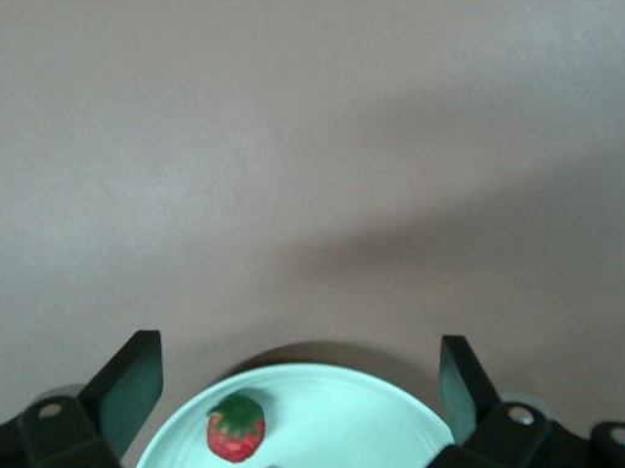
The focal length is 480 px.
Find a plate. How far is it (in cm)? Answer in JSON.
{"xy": [334, 418], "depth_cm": 26.6}
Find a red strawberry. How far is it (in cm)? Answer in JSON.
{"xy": [236, 422], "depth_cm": 23.9}
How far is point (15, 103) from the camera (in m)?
0.264
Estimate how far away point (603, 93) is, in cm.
25.8
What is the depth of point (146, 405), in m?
0.138
